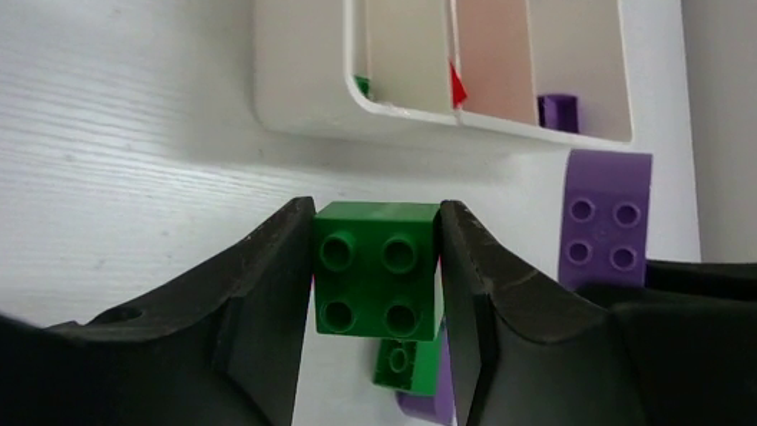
If image x increased to the left instead, would the x of the green lego @ (x=409, y=363) minus the x of the purple brick @ (x=607, y=191) be positive or negative?
Answer: positive
If sunlight bounced off a mirror at the purple brick @ (x=607, y=191) and landed on the green lego @ (x=409, y=363), which way in the frame would the reflected light travel, left or right?
Answer: left
Suppose the green lego @ (x=409, y=363) and the purple brick @ (x=607, y=191) were shifted, keeping their distances from the camera, so it looked straight through both. Which would be in front, the green lego @ (x=409, y=363) or the purple brick @ (x=607, y=191)?
Answer: the purple brick
